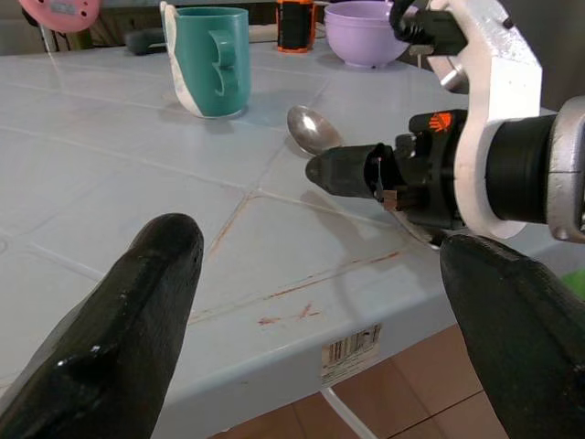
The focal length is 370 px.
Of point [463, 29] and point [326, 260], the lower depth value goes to point [463, 29].
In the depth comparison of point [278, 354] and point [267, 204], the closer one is point [278, 354].
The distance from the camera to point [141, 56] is 24.6 inches.
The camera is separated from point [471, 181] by 6.2 inches.
